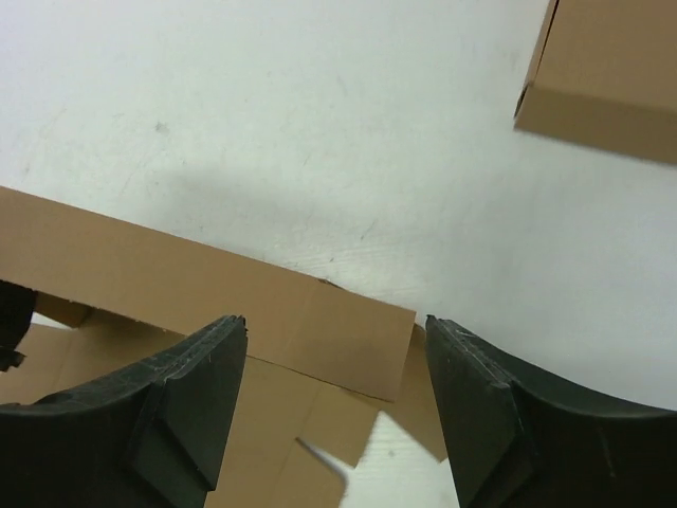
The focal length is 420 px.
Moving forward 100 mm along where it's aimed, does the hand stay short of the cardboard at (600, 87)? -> yes
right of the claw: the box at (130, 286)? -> no
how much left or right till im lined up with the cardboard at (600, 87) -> 200 mm to the right
